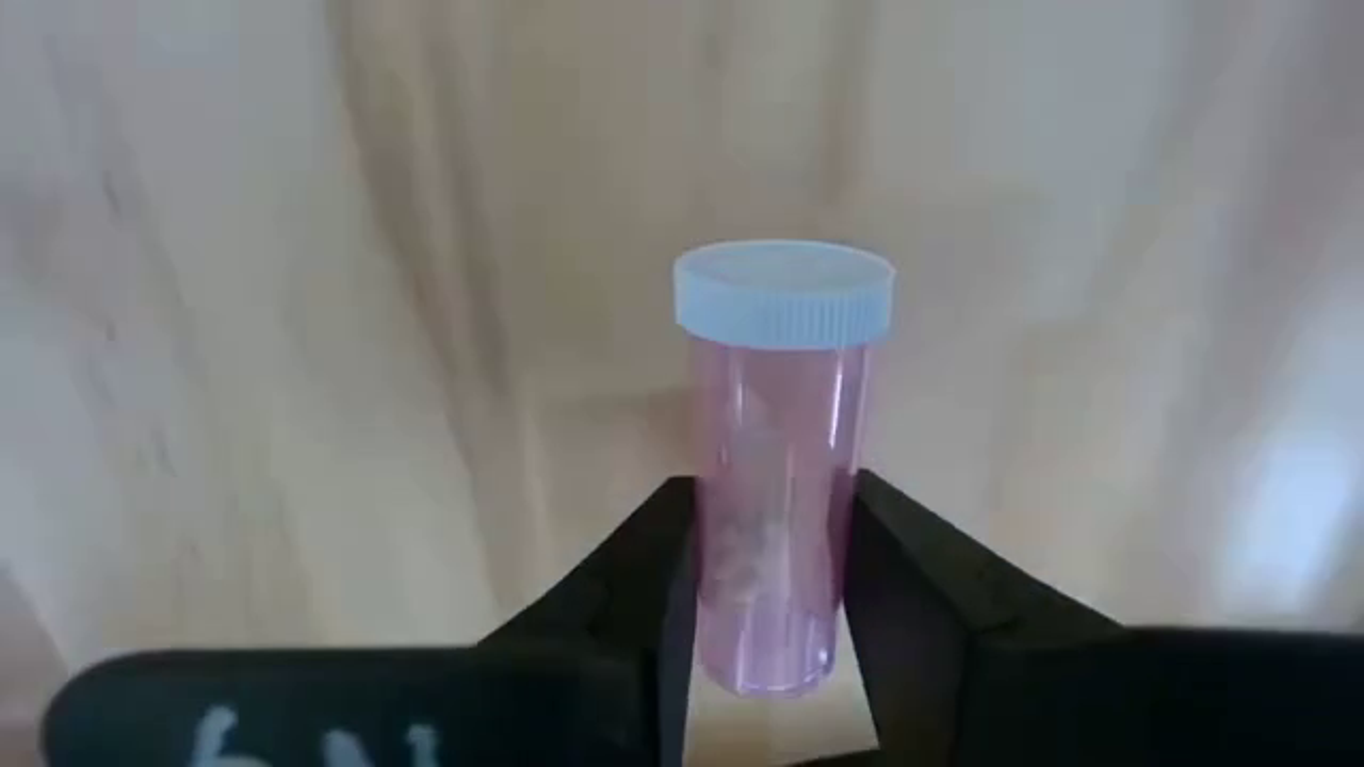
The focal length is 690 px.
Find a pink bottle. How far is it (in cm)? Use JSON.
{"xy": [783, 299], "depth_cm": 8.0}
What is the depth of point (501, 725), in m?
0.036
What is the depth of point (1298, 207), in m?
0.126
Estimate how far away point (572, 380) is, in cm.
11.5
